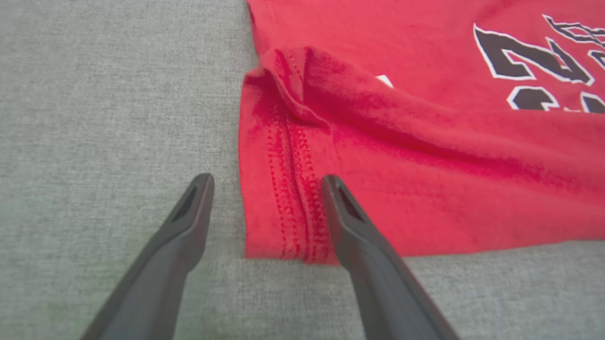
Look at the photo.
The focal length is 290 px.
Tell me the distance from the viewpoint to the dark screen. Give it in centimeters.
not found

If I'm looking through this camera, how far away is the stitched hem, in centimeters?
11.1 cm

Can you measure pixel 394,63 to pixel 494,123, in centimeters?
5.8 cm

